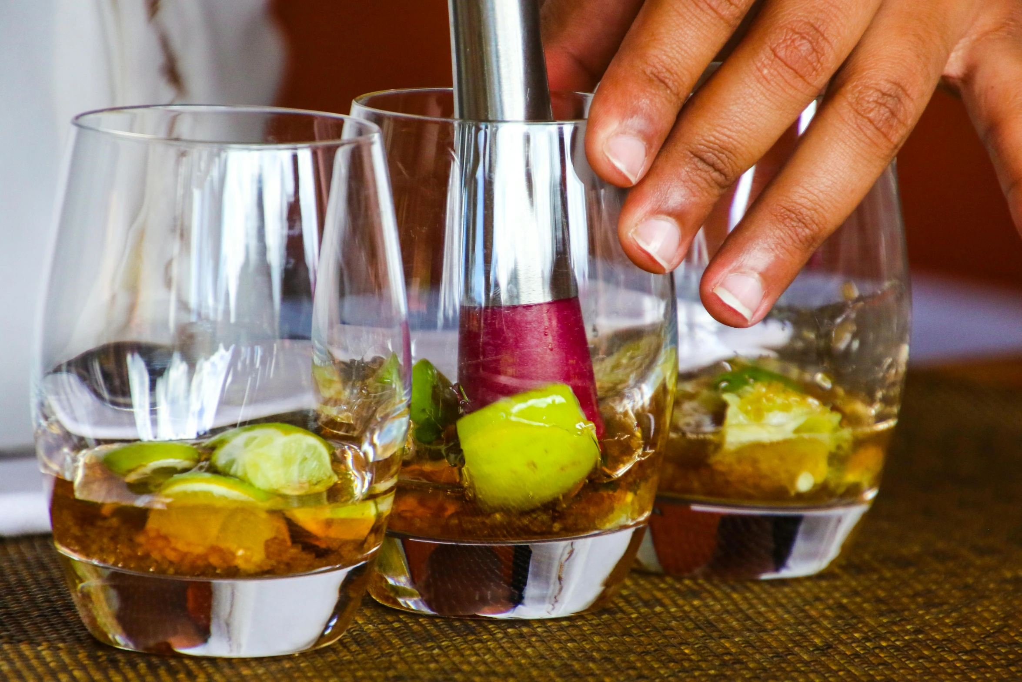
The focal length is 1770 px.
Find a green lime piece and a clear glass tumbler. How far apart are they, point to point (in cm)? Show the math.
Green lime piece: at (527, 449), depth ≈ 37.0 cm
Clear glass tumbler: at (222, 376), depth ≈ 34.7 cm
Gap in the image plane ≈ 6.2 cm
Depth gap = 37.0 - 34.7 = 2.3 cm
Total distance = √(gap in the image plane² + depth gap²) = √(6.2² + 2.3²) = 6.6 cm
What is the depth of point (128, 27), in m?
0.529
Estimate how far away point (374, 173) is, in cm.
36.3
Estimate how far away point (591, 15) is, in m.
0.485
